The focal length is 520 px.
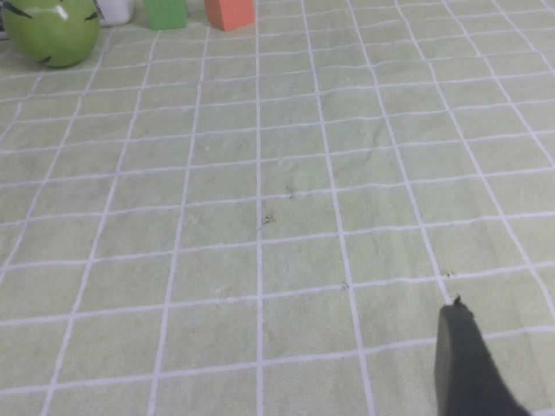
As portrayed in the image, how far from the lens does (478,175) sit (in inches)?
12.80

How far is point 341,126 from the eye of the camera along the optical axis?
38.1 centimetres

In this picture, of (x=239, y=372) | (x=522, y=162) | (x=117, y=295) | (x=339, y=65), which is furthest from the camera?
(x=339, y=65)

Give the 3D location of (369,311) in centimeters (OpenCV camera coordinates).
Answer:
(4.6, 5.2, 25.9)

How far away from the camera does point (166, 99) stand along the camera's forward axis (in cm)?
43.5

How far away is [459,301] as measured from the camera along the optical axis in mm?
257

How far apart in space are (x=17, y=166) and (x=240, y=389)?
24.8 cm

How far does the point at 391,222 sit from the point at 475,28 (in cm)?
26.3

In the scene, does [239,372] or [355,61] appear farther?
[355,61]

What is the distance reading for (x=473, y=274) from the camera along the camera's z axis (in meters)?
0.268

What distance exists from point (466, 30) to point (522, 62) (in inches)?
2.78

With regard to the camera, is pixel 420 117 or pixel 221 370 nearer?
pixel 221 370

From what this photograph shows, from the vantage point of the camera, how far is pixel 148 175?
362 millimetres

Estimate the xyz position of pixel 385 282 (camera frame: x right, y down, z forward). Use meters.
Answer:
(0.057, 0.039, 0.271)

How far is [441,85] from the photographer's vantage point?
0.406m

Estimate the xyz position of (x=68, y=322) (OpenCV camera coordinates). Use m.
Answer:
(-0.106, 0.059, 0.278)

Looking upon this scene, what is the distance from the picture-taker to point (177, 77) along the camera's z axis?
458mm

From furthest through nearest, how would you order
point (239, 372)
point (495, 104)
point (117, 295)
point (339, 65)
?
point (339, 65) → point (495, 104) → point (117, 295) → point (239, 372)

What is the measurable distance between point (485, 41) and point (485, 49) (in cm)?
1.3

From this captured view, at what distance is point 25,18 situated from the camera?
0.450 meters

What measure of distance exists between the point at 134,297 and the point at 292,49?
284 millimetres

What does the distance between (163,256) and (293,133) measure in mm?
136

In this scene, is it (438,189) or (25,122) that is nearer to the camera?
(438,189)
